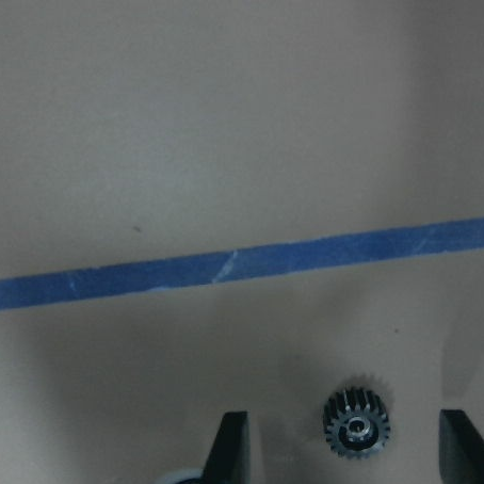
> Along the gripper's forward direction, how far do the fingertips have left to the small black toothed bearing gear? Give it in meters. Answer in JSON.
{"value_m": 0.006}
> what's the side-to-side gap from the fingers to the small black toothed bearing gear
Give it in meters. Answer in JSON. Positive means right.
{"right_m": 0.005}
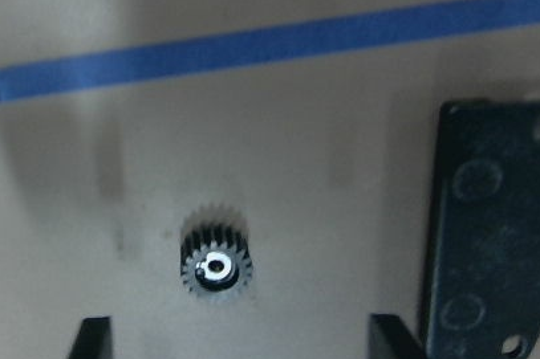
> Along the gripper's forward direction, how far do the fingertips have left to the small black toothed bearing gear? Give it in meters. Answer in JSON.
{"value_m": 0.026}
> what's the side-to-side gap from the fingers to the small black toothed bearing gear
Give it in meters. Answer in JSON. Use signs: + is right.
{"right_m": -0.005}
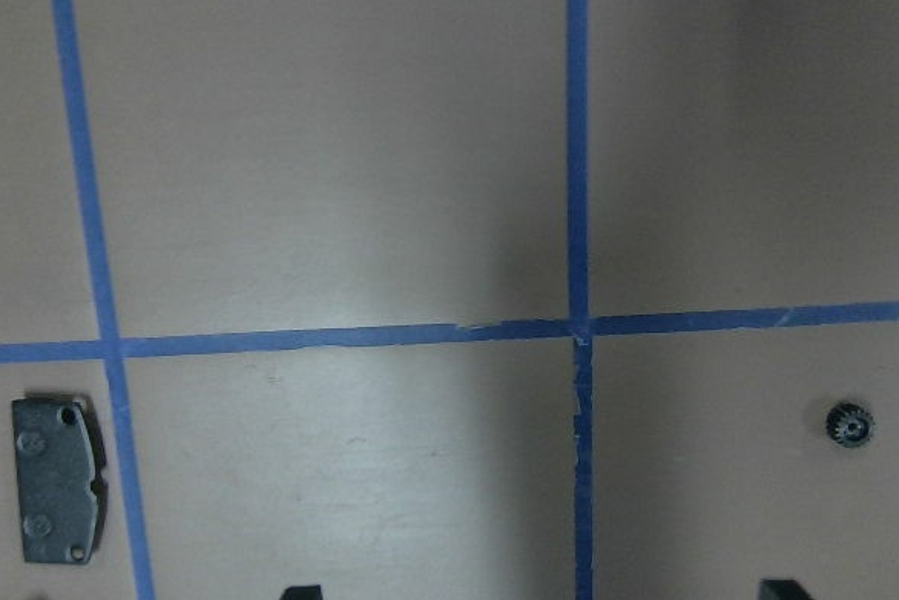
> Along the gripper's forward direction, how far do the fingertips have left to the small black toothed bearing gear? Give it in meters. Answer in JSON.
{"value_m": 0.212}
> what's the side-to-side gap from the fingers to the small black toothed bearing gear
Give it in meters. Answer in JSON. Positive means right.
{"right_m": 0.178}
